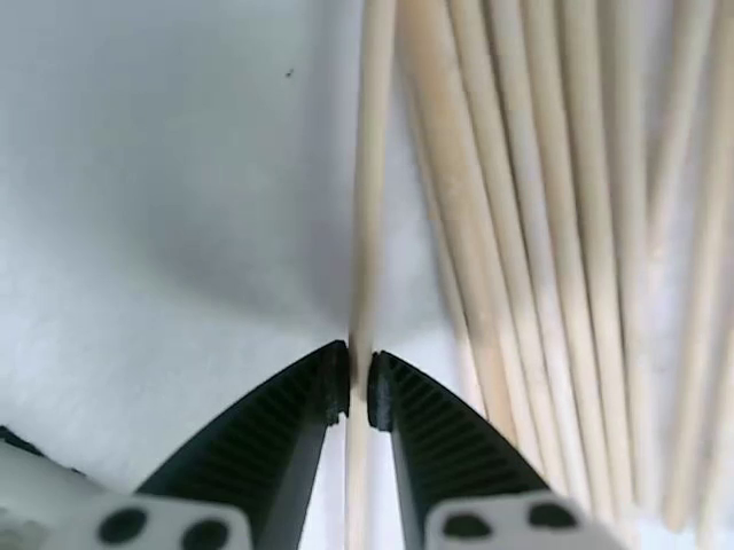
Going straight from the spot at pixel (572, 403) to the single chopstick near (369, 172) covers 3.4 inches.
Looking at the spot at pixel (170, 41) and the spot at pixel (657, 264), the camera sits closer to the spot at pixel (170, 41).
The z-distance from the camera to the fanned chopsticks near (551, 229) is 4.9 inches.
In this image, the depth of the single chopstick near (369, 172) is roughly 4.5 inches.
